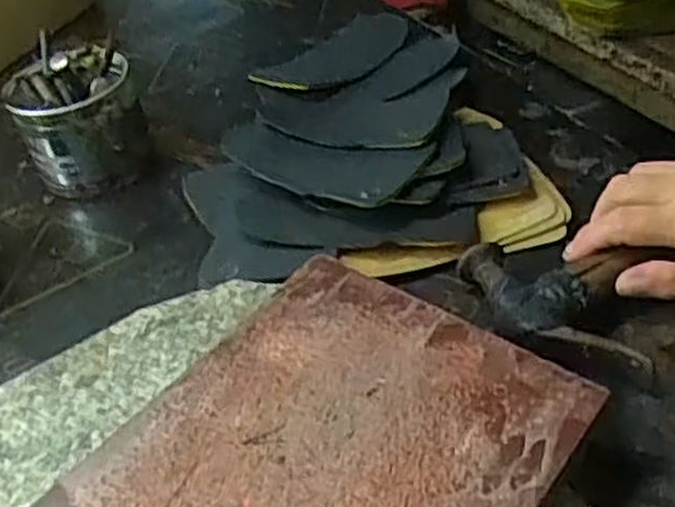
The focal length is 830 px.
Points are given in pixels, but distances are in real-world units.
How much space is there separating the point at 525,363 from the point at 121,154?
36.7cm

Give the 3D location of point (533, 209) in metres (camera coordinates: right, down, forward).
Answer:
(0.122, -0.027, 0.506)

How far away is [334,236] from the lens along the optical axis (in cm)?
51.8

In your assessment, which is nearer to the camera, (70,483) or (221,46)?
(70,483)

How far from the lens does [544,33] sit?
132.4 centimetres

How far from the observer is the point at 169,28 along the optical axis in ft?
2.687

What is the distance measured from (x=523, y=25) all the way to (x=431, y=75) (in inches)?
31.95

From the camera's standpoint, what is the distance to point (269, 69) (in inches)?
27.54

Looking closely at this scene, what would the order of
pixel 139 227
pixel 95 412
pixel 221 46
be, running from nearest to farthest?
pixel 95 412 < pixel 139 227 < pixel 221 46

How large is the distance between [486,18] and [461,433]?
117.2cm

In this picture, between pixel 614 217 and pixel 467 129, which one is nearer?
pixel 614 217

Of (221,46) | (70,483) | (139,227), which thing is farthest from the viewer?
(221,46)

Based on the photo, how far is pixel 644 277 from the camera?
42.8cm

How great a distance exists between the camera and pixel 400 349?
40.9 cm

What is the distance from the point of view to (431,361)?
1.312 feet

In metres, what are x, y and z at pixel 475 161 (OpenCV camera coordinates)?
(0.092, -0.061, 0.540)

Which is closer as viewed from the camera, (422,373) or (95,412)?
(422,373)

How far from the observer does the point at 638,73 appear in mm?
1146

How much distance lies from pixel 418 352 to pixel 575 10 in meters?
0.904

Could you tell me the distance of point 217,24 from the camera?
804mm

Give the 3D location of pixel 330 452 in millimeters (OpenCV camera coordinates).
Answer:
(-2, 87, 374)

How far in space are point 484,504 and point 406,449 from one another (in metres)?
0.042

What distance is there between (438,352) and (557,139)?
0.775 feet
